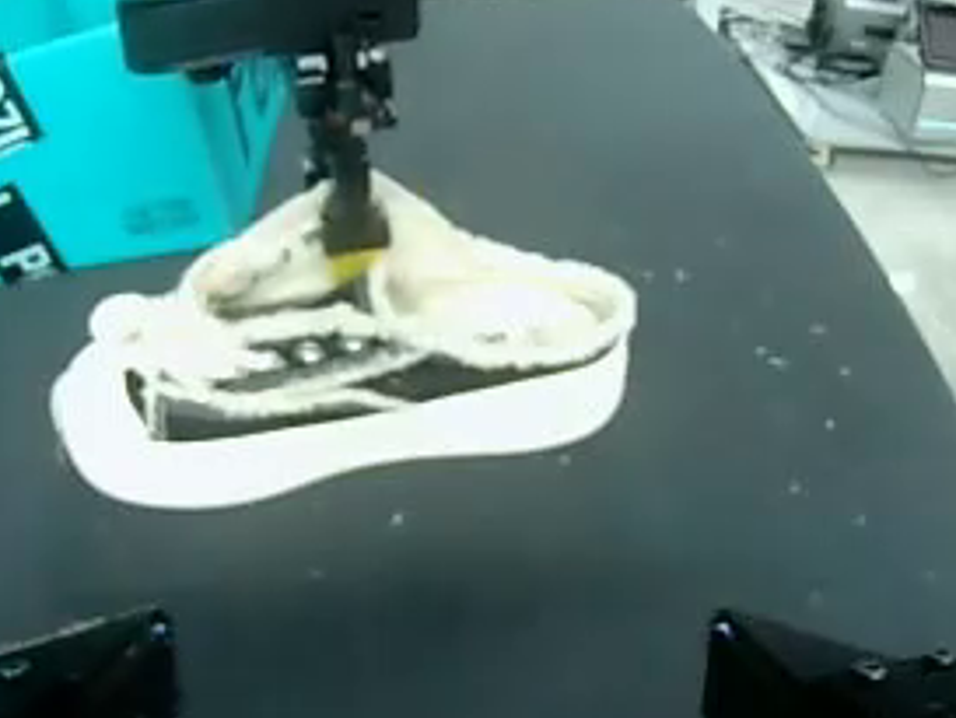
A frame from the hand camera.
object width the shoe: 12.0 cm
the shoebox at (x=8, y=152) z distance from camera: 38.1 cm
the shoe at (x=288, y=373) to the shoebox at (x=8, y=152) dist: 26.2 cm
